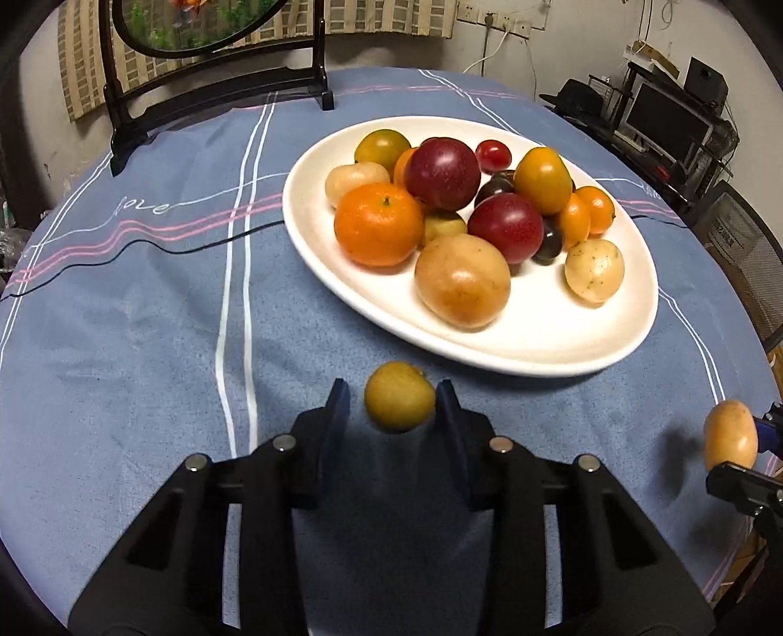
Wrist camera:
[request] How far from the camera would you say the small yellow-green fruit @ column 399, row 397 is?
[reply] around 108 mm
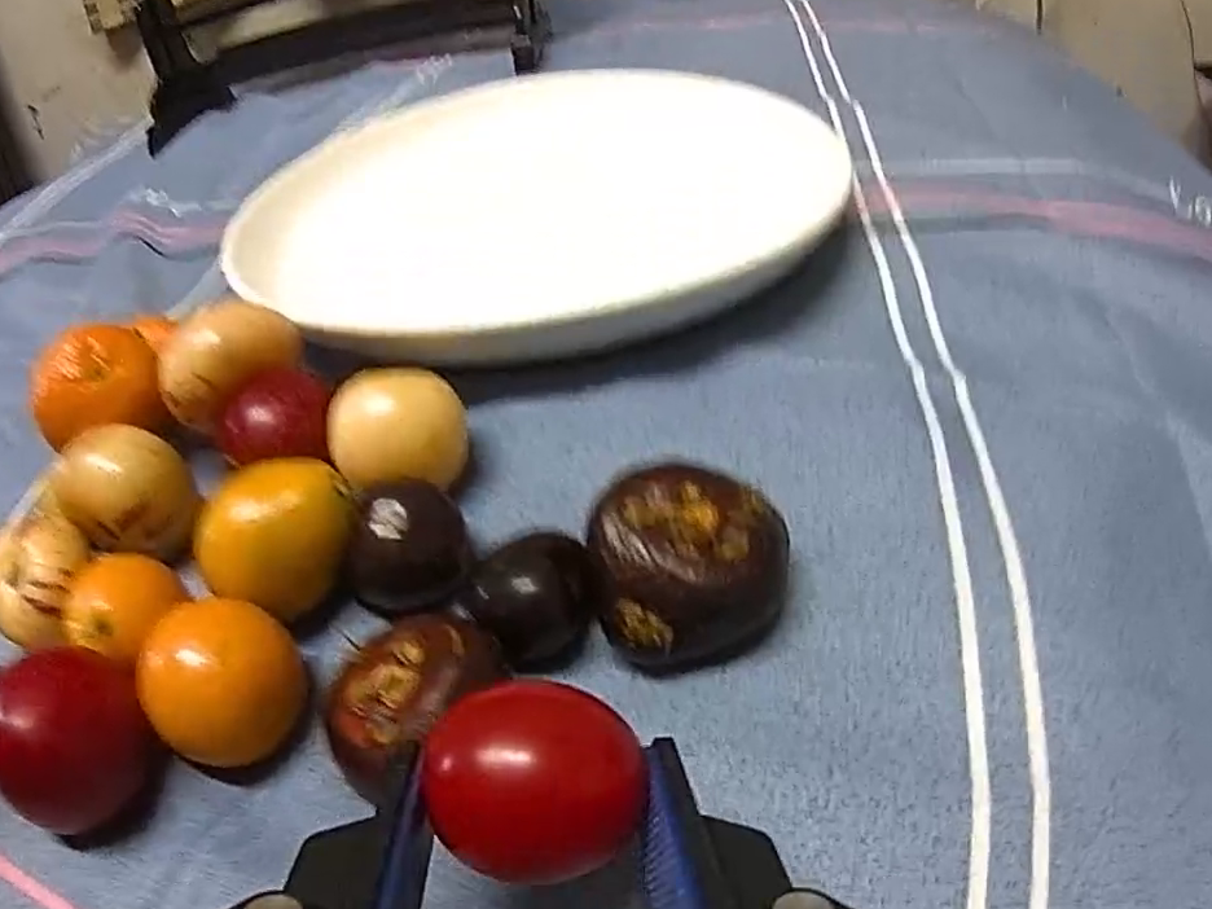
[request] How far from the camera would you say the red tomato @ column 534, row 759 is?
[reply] around 104 mm
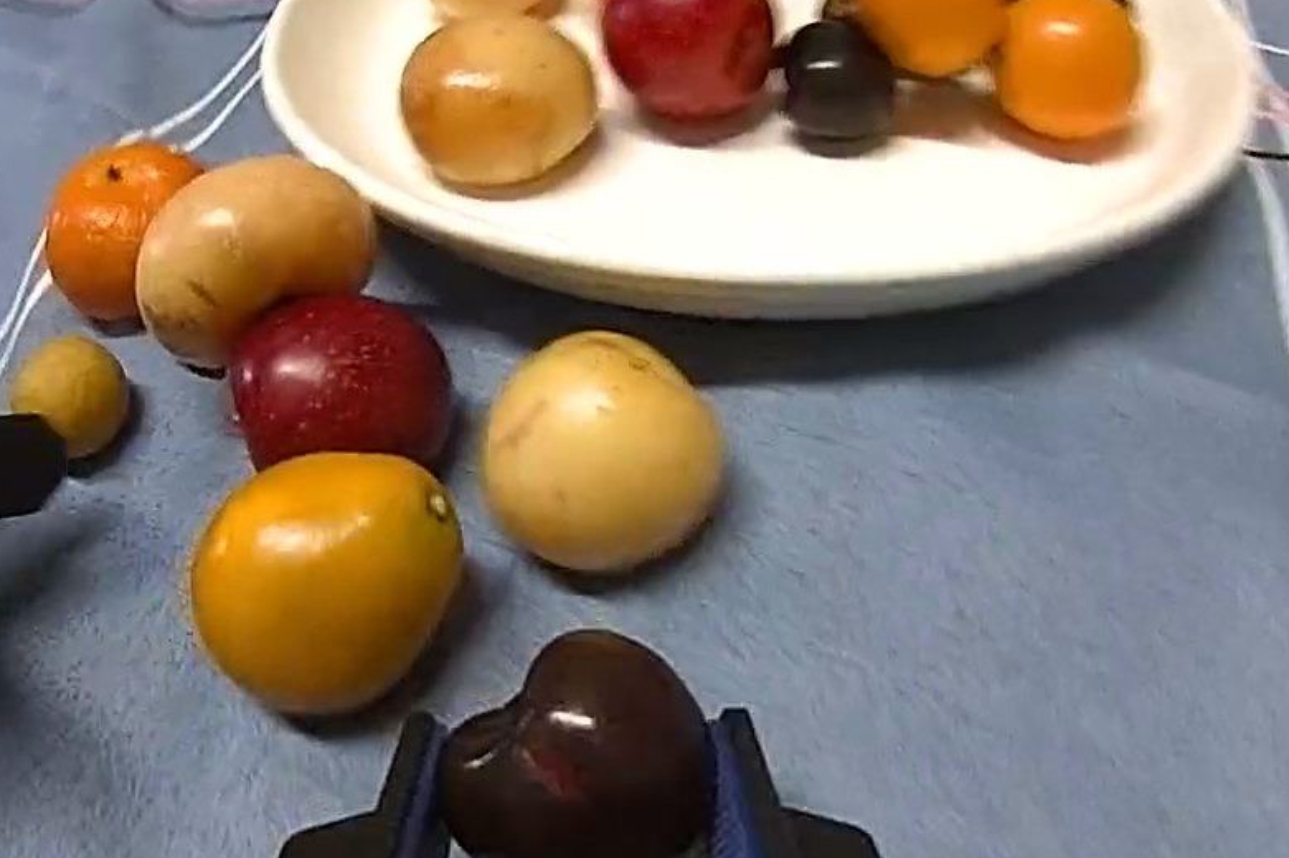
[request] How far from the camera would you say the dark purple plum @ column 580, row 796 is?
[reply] around 103 mm
